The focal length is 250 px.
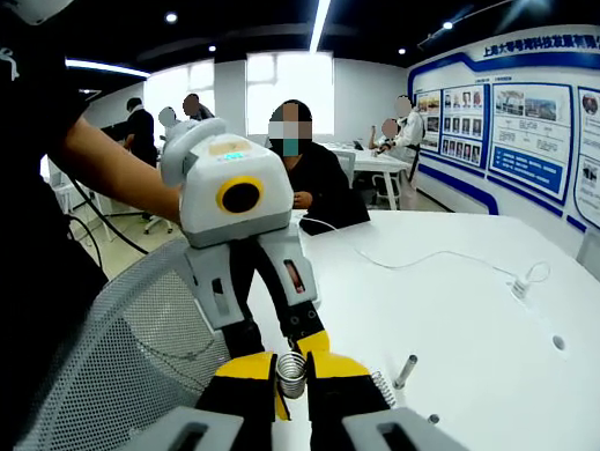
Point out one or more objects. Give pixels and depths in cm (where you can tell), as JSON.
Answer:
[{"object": "mesh chair", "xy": [138, 356]}, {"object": "spring", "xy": [291, 374], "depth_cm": 10.5}]

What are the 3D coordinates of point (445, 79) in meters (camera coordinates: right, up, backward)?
(2.217, 2.253, -2.726)

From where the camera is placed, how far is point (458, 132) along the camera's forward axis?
272.7 cm

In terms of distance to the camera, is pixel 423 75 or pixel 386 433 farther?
pixel 423 75

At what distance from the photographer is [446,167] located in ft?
10.364

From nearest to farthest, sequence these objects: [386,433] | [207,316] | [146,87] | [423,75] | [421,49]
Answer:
[386,433] → [207,316] → [421,49] → [423,75] → [146,87]

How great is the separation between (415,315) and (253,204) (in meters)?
0.354

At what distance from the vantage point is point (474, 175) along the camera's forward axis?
2.506m

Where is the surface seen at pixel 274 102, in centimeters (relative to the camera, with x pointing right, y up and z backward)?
(-46.5, 233.4, -418.2)

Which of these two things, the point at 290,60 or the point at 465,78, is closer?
the point at 465,78

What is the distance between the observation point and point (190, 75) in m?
3.898

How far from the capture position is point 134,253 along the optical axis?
2056 millimetres

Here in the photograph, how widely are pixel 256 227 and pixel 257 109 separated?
4.692 m

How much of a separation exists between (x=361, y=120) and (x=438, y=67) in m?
1.874

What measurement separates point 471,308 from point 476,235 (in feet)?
1.390

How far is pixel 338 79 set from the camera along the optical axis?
4015 millimetres

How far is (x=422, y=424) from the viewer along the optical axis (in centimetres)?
4.2

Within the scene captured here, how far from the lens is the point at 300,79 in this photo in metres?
4.023
